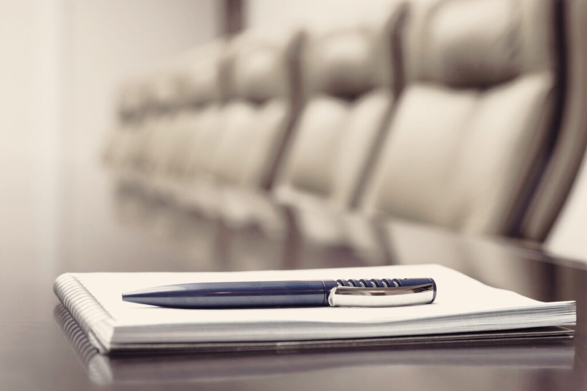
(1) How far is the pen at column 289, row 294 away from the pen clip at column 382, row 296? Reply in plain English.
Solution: 4.4 cm
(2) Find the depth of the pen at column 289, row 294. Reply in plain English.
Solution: The depth is 48.3 cm.
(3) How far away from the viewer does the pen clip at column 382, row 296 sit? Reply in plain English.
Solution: Depth: 49.5 cm.
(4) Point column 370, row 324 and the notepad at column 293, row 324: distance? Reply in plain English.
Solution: Roughly 3.5 cm.
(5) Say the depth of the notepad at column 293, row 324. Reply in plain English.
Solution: It's 46.1 cm away.
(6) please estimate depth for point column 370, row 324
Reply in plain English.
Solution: Roughly 47.2 cm.
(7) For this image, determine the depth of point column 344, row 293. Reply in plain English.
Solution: I'd estimate 49.3 cm.
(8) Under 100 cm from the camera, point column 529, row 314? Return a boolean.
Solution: True
